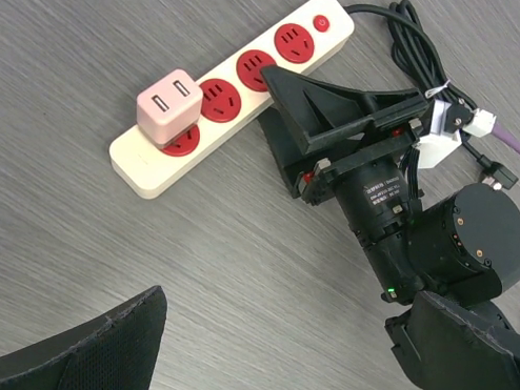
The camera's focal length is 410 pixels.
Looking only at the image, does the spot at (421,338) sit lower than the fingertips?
Yes
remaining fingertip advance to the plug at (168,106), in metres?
0.162 metres
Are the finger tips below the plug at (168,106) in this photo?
Yes
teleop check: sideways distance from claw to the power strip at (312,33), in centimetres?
Right by 1.5 centimetres
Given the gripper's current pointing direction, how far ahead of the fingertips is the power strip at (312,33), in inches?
11.8 inches
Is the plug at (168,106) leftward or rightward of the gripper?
Left
